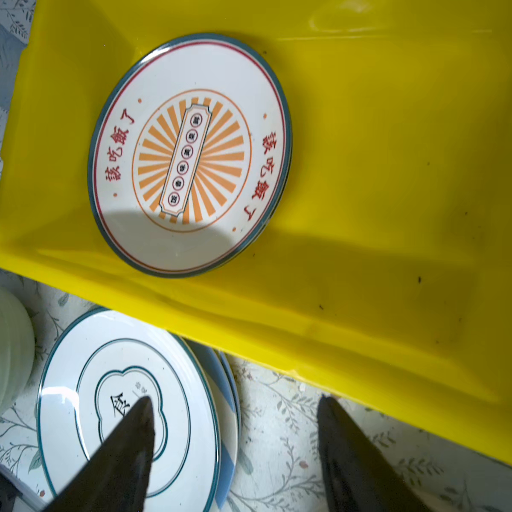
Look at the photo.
Ignoring sideways offset, the bright yellow rectangular plastic bin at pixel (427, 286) is ahead of the fingertips along the tool axis by 11 cm.
Depth-wise, along the approach, the round orange sunburst plate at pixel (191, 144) lies in front of the fingers by 21 cm.
The sideways and vertical offset from the gripper's axis to the round orange sunburst plate is 4 cm to the left and 5 cm up.
The bright yellow rectangular plastic bin is positioned to the gripper's right.
